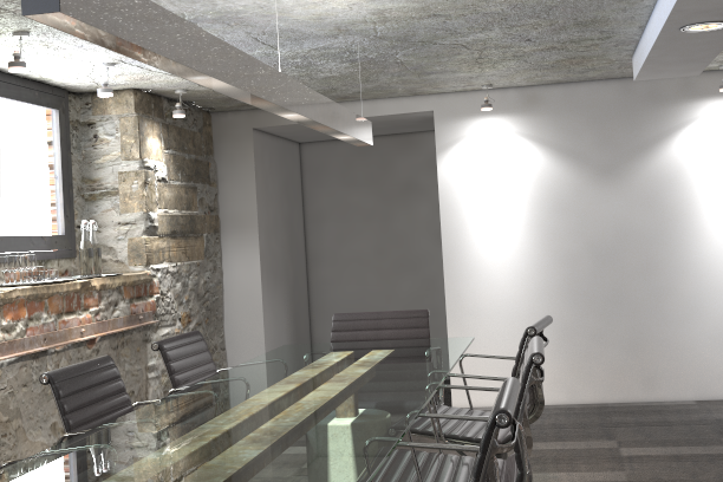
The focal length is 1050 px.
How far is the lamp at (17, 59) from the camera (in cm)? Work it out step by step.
Endpoints: (21, 29), (16, 72)
True span ~ 18.4 cm
Apparent span = sqrt((21 - 16)**2 + (72 - 29)**2) = 43 px
Depth = focal length * true span / apparent span = 1050 * 18.4 / 43 = 449.3 cm
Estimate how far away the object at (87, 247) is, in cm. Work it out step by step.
Endpoints: (87, 219), (88, 275)
True span ~ 29.3 cm
Apparent span = sqrt((88 - 87)**2 + (275 - 219)**2) = 56 px
Depth = focal length * true span / apparent span = 1050 * 29.3 / 56 = 549.4 cm
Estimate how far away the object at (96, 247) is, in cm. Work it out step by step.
Endpoints: (94, 220), (96, 275)
True span ~ 29.7 cm
Apparent span = sqrt((96 - 94)**2 + (275 - 220)**2) = 55 px
Depth = focal length * true span / apparent span = 1050 * 29.7 / 55 = 567.0 cm
